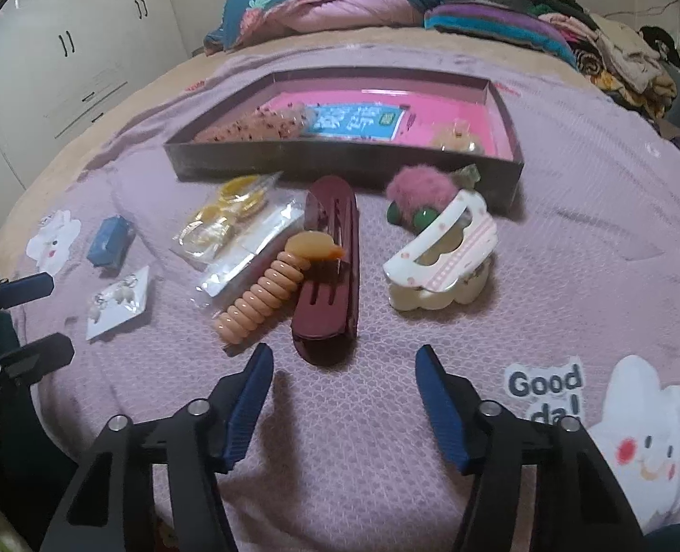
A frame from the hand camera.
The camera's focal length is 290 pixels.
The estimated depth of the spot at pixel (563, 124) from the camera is 243 mm.
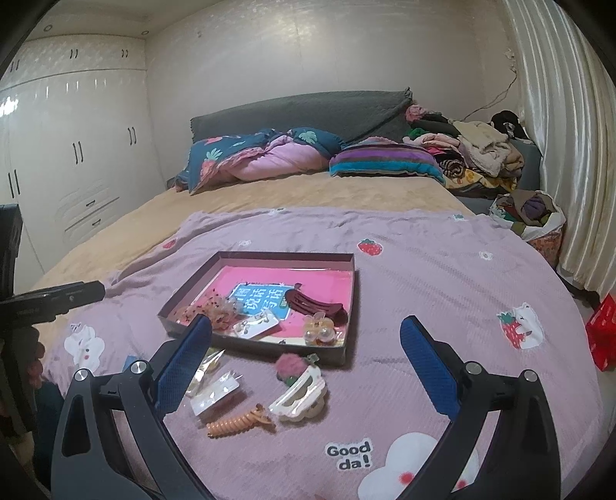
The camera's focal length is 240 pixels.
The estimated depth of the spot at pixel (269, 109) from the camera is 1901 mm.
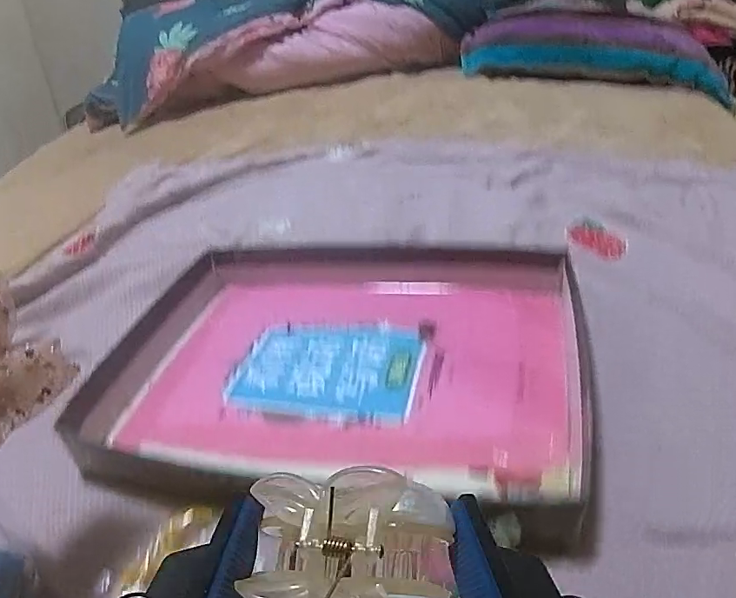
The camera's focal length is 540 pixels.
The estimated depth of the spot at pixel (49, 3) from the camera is 2111 mm.
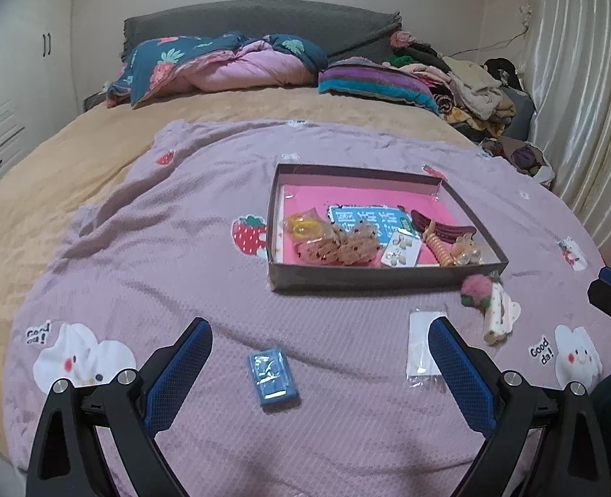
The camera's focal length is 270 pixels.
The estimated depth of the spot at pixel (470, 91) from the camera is 1333 mm.
